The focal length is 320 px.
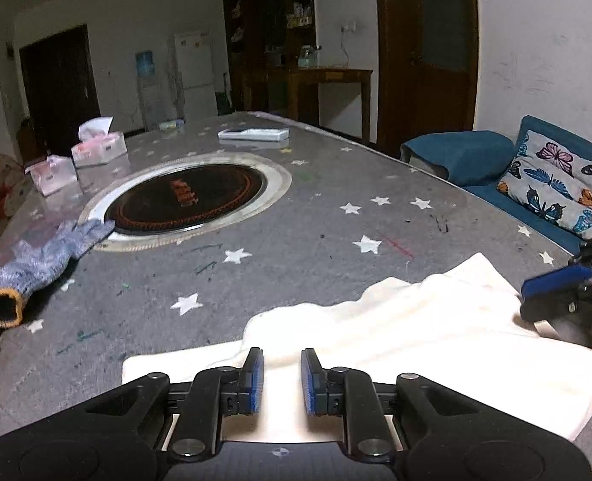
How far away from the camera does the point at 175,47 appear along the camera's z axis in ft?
11.423

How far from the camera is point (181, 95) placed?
3906mm

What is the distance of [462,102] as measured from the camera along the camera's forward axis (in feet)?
5.787

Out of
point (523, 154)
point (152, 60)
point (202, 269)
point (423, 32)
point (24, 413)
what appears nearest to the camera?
point (24, 413)

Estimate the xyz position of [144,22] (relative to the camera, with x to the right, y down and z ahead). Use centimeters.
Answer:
(-203.7, -316.6, 333.9)

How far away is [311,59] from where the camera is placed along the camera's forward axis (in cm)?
252.0

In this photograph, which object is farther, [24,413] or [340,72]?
[340,72]

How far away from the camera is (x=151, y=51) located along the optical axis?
3605 mm

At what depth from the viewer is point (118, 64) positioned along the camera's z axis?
3.468 metres

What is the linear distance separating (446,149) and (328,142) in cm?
75.3

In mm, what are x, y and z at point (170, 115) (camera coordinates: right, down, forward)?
(-1783, -1869, 4159)

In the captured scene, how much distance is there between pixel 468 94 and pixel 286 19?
2.299 metres

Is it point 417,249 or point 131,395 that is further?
point 417,249

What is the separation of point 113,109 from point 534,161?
4710 millimetres

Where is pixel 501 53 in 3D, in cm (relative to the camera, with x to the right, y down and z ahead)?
(117.0, -110.7, 130.5)

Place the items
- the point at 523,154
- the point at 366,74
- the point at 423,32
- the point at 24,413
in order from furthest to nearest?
the point at 366,74
the point at 423,32
the point at 523,154
the point at 24,413

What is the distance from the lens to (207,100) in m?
4.073

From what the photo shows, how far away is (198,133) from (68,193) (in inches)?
14.62

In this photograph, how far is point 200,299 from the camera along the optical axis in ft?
0.771

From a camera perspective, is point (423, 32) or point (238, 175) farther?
point (423, 32)

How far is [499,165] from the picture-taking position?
4.024ft

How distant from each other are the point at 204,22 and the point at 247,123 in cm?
433.4

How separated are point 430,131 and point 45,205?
7.547ft
